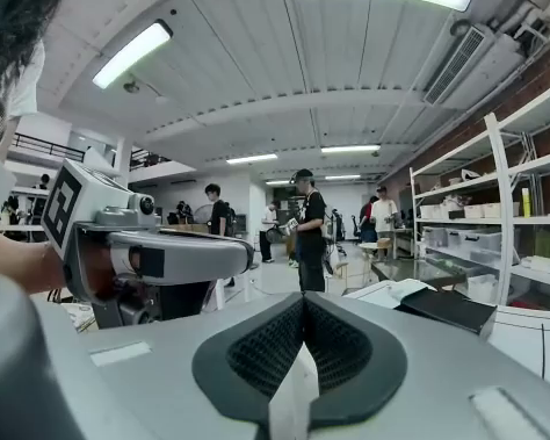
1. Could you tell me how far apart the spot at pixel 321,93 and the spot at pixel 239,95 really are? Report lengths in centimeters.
Close to 121.8 centimeters.
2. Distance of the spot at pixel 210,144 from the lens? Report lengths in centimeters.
389.7 centimeters.
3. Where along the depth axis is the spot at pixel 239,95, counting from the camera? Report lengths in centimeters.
224.7 centimeters or so.
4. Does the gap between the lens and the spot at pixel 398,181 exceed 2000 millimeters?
yes
